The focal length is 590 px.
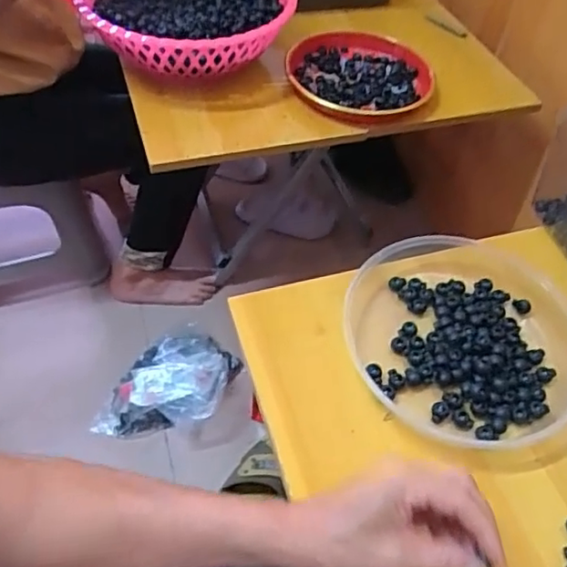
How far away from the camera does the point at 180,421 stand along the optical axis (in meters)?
1.00

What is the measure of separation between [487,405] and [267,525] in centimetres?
24.3

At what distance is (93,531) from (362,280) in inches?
13.28

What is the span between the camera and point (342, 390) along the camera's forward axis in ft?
1.88

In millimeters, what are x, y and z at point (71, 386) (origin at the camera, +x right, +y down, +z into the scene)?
(-470, 228, 1354)

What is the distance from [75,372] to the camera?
1347mm

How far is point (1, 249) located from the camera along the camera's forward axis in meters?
1.09

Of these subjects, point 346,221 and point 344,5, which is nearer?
point 344,5

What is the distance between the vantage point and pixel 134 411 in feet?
3.43

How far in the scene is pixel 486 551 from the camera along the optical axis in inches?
15.25

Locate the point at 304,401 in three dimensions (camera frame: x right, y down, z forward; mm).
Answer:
(20, 113, 579)

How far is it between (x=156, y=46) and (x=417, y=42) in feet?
1.65

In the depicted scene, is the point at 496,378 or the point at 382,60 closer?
the point at 496,378

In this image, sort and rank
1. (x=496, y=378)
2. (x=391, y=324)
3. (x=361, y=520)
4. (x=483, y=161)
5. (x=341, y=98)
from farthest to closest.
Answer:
(x=483, y=161), (x=341, y=98), (x=391, y=324), (x=496, y=378), (x=361, y=520)

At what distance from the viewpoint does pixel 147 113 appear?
2.589ft

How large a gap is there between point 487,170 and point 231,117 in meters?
0.75

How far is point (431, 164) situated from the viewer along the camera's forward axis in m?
1.39

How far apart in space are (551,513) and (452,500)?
16.0 cm

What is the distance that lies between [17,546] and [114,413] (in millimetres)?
680

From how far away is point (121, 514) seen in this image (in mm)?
394

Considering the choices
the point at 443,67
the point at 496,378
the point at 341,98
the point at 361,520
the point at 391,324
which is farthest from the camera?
the point at 443,67

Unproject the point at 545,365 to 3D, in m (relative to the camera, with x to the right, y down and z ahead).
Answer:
(0.255, 0.079, 0.571)

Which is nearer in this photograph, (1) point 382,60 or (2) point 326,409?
(2) point 326,409
